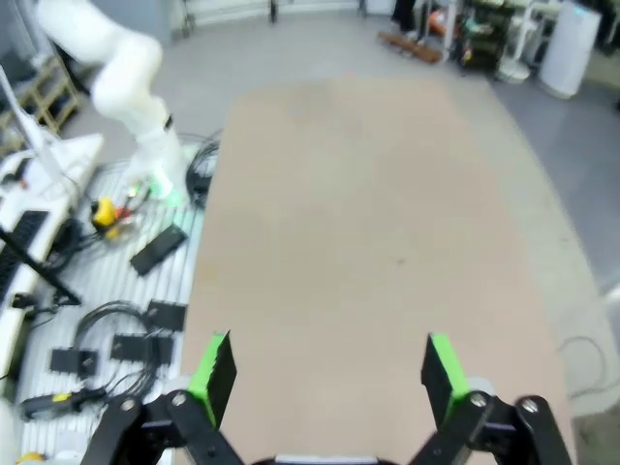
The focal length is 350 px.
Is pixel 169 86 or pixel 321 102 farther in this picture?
pixel 169 86

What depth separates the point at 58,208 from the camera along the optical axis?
0.83 meters

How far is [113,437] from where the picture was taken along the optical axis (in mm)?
75

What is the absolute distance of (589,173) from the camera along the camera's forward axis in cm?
187.2

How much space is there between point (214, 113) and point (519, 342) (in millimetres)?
2381

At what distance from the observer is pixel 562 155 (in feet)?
6.49

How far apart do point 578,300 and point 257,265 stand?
167.0cm

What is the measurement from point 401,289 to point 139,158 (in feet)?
2.33

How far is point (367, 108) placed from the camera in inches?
32.52

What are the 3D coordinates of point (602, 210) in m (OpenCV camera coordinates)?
(1.858, -0.196, 1.699)

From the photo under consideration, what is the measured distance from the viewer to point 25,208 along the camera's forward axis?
85.6cm

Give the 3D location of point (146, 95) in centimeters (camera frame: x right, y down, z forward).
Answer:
(-35.8, -31.7, 66.5)

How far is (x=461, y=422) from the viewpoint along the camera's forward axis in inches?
3.25

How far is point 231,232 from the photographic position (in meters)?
0.64

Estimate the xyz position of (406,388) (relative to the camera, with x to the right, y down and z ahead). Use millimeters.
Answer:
(133, 207, 454)

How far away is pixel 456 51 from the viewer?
8.278 ft

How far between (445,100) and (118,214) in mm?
906

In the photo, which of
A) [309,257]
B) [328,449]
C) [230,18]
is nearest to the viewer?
[328,449]

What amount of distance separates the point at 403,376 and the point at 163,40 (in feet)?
12.91

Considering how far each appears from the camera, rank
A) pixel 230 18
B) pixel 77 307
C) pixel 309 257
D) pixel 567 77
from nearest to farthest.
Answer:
pixel 309 257, pixel 77 307, pixel 567 77, pixel 230 18

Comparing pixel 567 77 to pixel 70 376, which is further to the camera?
pixel 567 77

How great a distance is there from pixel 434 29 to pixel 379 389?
3.31m

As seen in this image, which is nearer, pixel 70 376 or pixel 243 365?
pixel 243 365
